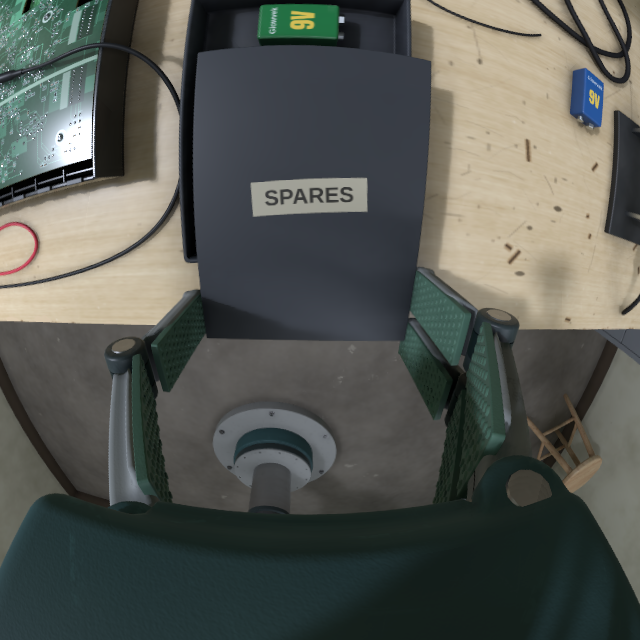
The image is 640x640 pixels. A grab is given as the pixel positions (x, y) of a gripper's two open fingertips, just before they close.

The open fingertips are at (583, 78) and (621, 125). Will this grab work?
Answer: No

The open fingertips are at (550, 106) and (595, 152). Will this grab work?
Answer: No

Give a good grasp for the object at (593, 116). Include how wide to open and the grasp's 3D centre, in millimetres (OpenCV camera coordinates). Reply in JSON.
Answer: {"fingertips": [[568, 57], [588, 143]], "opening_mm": 75, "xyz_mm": [208, -176, 136]}

